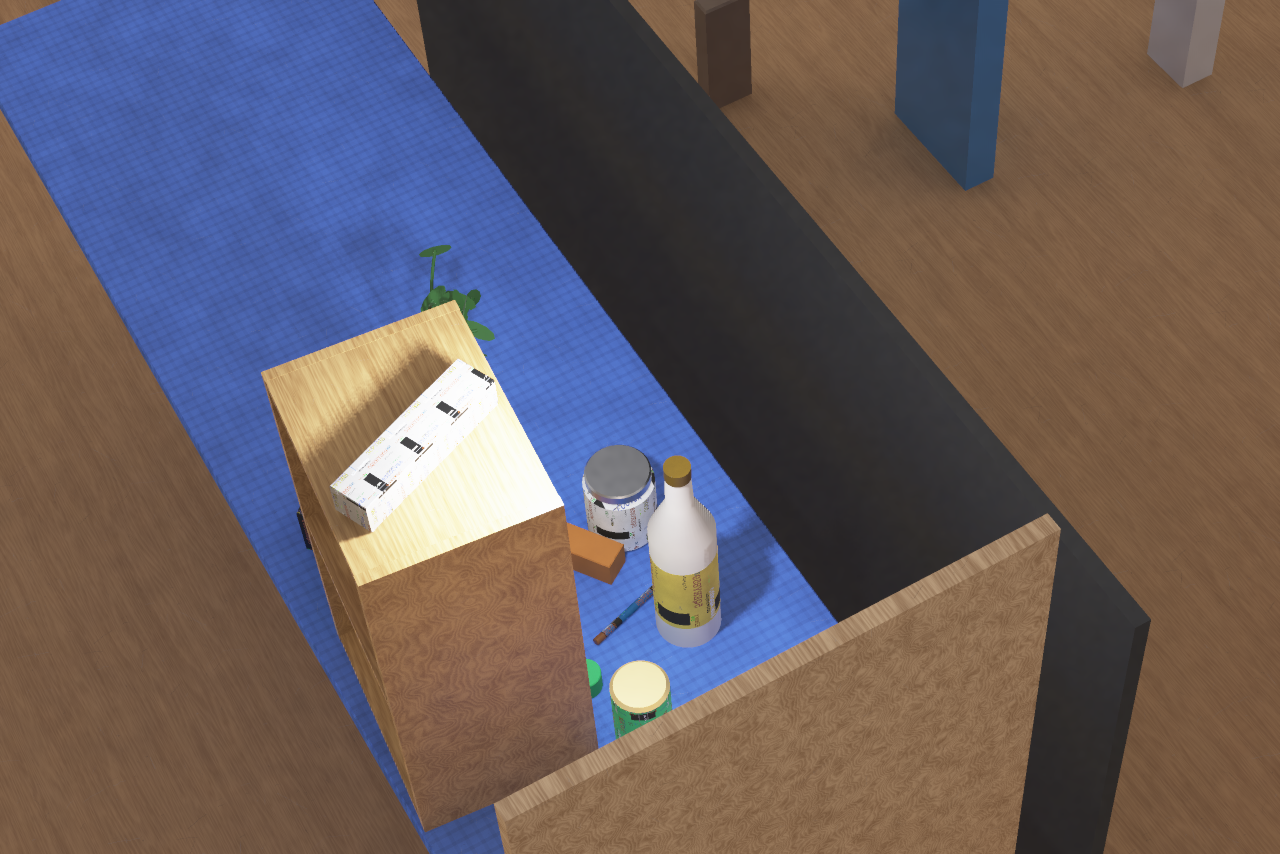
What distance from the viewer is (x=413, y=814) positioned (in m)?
2.683

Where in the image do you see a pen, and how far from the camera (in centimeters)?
(623,616), 281.3 centimeters

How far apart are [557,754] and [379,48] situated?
120.2cm

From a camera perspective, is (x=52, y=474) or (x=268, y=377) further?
(x=52, y=474)

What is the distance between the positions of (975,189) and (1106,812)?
1.868 metres

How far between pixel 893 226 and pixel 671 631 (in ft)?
5.811

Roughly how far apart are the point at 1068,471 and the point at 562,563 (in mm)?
1827

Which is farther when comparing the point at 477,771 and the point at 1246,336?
the point at 1246,336

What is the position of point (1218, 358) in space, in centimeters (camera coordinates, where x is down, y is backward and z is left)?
(-11.8, -416.4, -99.3)

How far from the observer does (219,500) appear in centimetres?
410.3

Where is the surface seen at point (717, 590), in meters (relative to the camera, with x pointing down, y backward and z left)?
(0.185, -2.744, -0.088)

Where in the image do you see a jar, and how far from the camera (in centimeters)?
(619, 494), 279.4 centimeters

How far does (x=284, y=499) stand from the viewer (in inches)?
116.30

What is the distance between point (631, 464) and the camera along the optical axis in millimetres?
2819

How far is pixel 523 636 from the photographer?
8.074 ft

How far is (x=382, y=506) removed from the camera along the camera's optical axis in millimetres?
2307

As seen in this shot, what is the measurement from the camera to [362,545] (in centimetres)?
230.7

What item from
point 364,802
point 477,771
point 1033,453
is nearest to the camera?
point 477,771

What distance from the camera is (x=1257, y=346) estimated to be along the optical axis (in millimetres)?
4175
